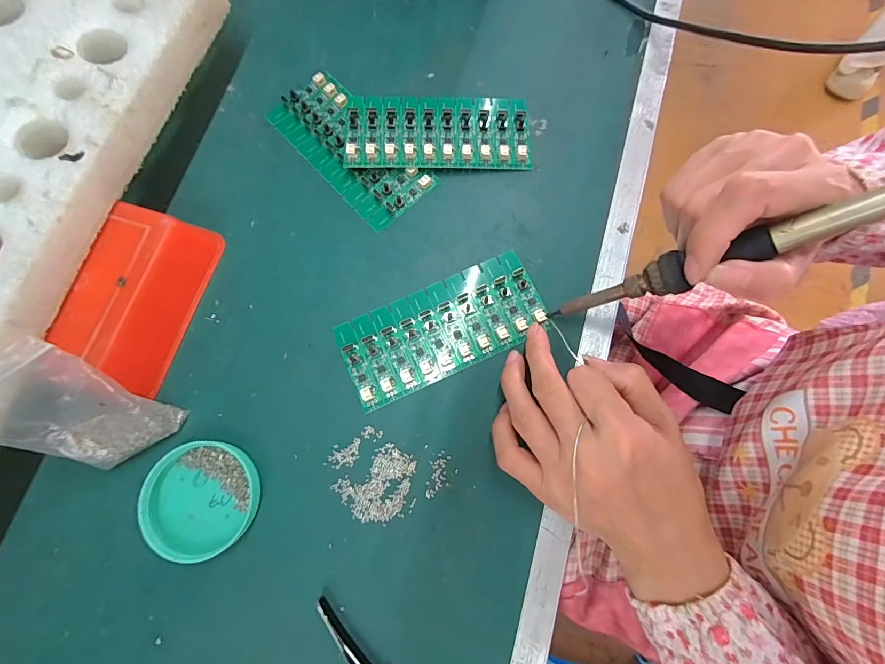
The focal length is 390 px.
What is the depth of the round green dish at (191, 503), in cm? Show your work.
Opposite edges: (137, 500), (260, 500)
Physical size ≈ 7.6 cm
Size in the image = 260 − 137 = 123 px
Depth = focal length × physical size ÷ size in the image = 390 × 7.6 ÷ 123 = 24.1 cm
